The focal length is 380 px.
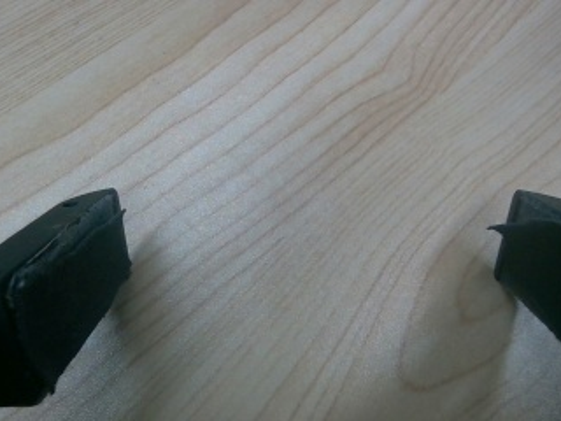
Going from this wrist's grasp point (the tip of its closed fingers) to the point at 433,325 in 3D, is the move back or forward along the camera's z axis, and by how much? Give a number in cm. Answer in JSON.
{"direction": "back", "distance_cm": 2.0}

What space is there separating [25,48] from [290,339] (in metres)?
0.126

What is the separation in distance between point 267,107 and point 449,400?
9.0 cm

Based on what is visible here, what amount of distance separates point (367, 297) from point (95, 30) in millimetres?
122

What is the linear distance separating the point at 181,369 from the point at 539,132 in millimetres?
119

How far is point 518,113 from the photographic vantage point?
0.115m

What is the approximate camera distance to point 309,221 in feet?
0.332

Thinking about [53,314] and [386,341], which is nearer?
[53,314]

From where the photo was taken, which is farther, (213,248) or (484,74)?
(484,74)

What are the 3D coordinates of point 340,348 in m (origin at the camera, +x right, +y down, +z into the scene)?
(0.014, 0.032, 0.089)

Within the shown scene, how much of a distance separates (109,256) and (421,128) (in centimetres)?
9.1

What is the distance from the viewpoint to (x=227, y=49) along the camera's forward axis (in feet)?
0.408

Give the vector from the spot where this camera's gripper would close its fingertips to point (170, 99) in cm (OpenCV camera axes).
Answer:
(-4.4, -3.6, 0.5)

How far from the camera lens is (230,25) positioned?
0.128 metres

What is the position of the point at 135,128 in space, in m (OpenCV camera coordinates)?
(-0.043, -0.024, 0.113)

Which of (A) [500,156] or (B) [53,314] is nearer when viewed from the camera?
(B) [53,314]

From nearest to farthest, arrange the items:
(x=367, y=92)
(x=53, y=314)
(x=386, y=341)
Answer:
(x=53, y=314), (x=386, y=341), (x=367, y=92)

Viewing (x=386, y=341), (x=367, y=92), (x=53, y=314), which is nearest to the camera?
(x=53, y=314)

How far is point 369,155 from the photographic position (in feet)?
0.358

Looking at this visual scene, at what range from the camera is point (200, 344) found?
90 mm

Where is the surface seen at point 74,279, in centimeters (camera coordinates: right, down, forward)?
(-3.7, 1.2, 6.7)

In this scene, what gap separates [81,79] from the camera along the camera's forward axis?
12.0 centimetres

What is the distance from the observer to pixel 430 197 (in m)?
0.104

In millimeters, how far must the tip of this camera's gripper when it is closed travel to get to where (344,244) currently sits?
16

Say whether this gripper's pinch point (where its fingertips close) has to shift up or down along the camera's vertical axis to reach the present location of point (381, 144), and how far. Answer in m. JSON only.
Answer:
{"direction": "up", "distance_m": 0.021}

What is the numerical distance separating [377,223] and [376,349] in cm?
3.2

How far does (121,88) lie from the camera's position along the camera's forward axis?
0.119 metres
